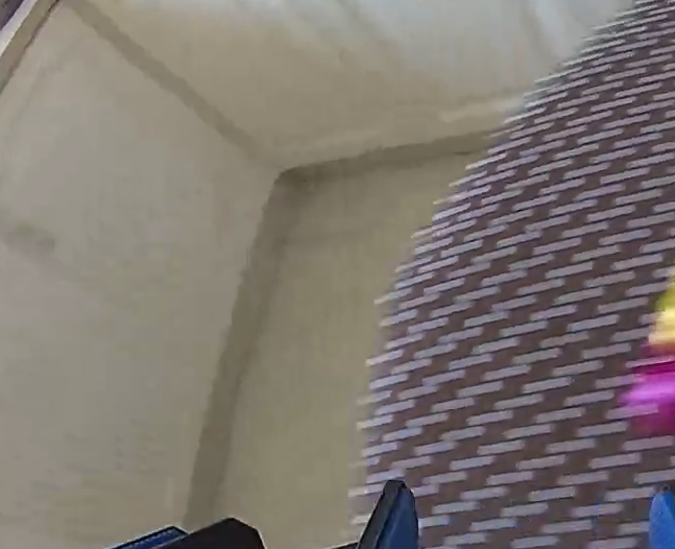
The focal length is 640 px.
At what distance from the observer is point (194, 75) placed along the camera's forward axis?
1202mm

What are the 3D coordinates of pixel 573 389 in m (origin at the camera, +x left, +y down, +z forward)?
(-0.077, 0.038, 0.198)

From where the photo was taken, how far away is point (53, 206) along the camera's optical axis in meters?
1.035

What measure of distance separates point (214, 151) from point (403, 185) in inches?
15.91

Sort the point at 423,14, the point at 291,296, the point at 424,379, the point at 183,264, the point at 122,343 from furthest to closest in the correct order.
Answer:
the point at 291,296, the point at 183,264, the point at 122,343, the point at 423,14, the point at 424,379

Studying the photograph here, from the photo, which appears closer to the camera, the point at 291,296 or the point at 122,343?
the point at 122,343

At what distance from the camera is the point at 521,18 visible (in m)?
0.856

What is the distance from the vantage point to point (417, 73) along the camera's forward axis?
1043 mm

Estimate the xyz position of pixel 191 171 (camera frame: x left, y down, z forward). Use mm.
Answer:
(303, -206, 1275)

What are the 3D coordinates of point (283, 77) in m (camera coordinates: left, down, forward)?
(0.114, -0.357, 1.149)

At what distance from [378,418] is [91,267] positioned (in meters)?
0.962

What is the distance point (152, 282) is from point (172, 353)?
0.457 feet

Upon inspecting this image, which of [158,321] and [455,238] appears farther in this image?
[158,321]

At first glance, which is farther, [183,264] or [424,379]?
[183,264]

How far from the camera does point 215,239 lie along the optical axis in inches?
51.86

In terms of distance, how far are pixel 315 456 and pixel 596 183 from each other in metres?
1.009

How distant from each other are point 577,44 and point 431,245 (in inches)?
29.31

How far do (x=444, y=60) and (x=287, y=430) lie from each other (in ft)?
2.403

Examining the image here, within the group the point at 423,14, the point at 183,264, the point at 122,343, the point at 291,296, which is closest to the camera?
the point at 423,14

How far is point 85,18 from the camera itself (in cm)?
106.9

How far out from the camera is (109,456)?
3.545 feet

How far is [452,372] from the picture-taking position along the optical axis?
0.763 feet

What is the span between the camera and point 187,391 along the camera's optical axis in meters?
1.235
